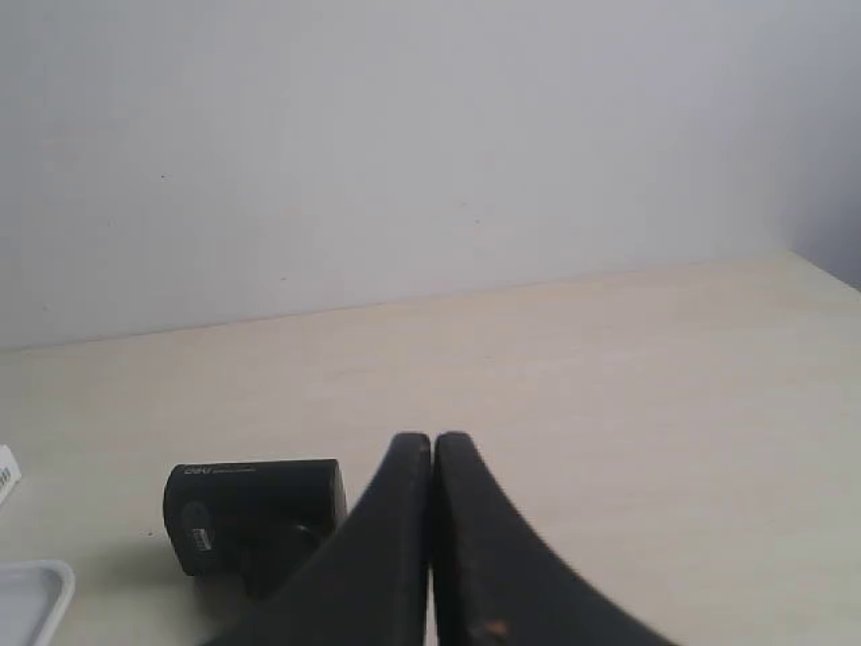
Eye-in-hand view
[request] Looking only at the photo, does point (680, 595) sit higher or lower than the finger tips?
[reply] lower
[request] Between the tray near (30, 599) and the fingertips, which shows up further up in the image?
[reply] the fingertips
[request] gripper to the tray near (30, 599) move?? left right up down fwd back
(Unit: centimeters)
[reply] 22.6 cm left, 22.1 cm down, 19.8 cm forward
